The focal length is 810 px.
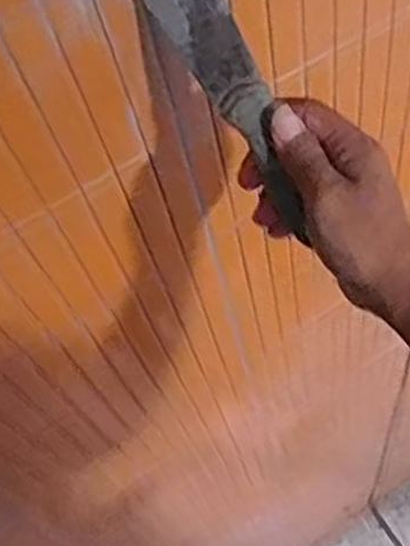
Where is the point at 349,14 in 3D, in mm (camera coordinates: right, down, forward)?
(101, -180, 569)

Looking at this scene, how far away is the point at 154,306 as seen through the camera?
759 mm

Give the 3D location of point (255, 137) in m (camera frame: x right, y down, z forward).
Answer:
(0.031, -0.080, 0.486)

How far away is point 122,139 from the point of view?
550 mm

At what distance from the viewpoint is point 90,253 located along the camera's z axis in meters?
0.632

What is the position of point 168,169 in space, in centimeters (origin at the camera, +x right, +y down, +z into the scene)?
(-2.5, -7.4, 60.2)

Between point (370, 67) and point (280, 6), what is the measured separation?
0.135 meters

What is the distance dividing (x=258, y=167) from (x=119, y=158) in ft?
0.371

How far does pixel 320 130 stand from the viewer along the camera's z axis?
0.469m

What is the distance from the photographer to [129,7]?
46.3 centimetres

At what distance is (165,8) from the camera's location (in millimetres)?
455

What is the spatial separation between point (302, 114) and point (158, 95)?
102 mm

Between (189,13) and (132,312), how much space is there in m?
0.335

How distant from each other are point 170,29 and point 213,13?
0.025 meters

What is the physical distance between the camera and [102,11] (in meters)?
0.459

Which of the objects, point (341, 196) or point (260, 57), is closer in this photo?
point (341, 196)

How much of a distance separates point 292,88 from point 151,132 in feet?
0.371

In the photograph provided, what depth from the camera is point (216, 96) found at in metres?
0.480

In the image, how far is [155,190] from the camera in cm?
61.3
